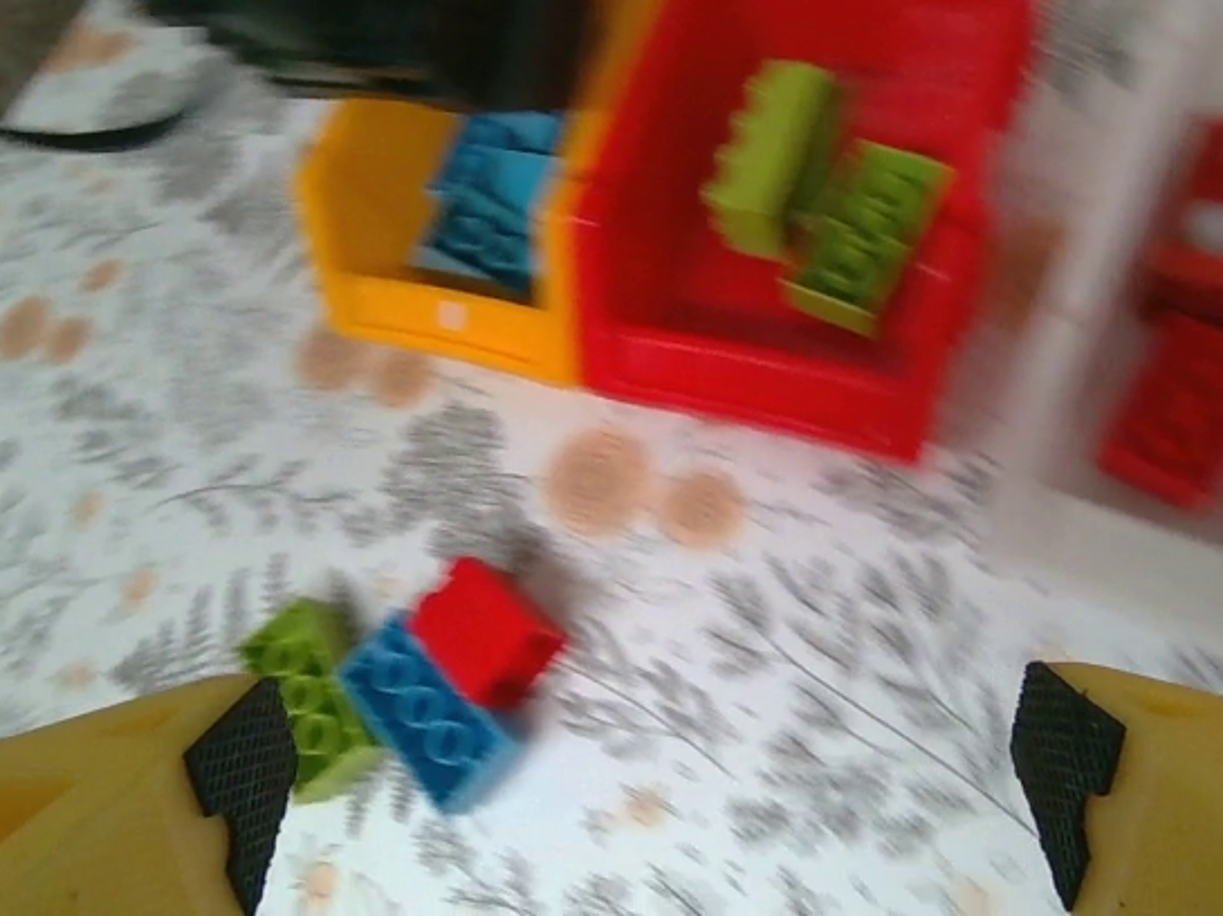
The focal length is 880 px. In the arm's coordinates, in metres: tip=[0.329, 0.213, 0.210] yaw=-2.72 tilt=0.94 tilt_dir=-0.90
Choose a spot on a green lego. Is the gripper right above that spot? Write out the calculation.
Green lego: pixel (299, 647)
Where the gripper would land: (859, 769)
Offset right in the image ≈ -0.192 m
Offset up in the image ≈ 0.044 m
Image right, in the arm's axes = (cos(yaw), sin(yaw)) = (cos(-2.72), sin(-2.72)) = (-0.912, -0.409)
Image up, in the arm's axes = (-sin(yaw), cos(yaw)) = (0.409, -0.912)
Move = offset right · image right + offset up · image up = -0.192 · (-0.912, -0.409) + 0.044 · (0.409, -0.912) = (0.193, 0.038) m
New position = tip + move = (0.329, 0.213) + (0.193, 0.038) = (0.522, 0.251) m
Length of the move = √(0.193² + 0.038²) = 0.197 m
Lined up (within 0.02 m)? 0.197 ≥ 0.02, so no
